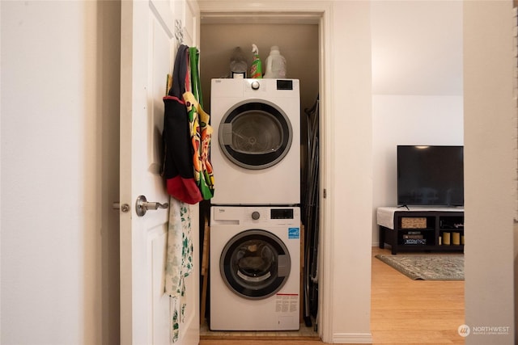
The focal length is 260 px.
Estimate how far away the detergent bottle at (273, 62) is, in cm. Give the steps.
Edges: (275, 45), (275, 78)
Physical size ~ 25.9 cm
Size in the image = 78 - 45 = 33 px
Distance = focal length * physical size / size in the image = 260 * 25.9 / 33 = 204.1 cm
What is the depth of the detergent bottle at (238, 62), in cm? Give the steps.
Edges: (238, 46), (238, 77)
Physical size ~ 25.3 cm
Size in the image = 77 - 46 = 31 px
Distance = focal length * physical size / size in the image = 260 * 25.3 / 31 = 212.2 cm
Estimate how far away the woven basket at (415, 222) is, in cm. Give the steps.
Edges: (400, 222), (426, 222)
Physical size ~ 37.9 cm
Size in the image = 426 - 400 = 26 px
Distance = focal length * physical size / size in the image = 260 * 37.9 / 26 = 379.0 cm
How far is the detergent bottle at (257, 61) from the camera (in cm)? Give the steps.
Edges: (254, 43), (254, 78)
Physical size ~ 26.6 cm
Size in the image = 78 - 43 = 35 px
Distance = focal length * physical size / size in the image = 260 * 26.6 / 35 = 197.6 cm
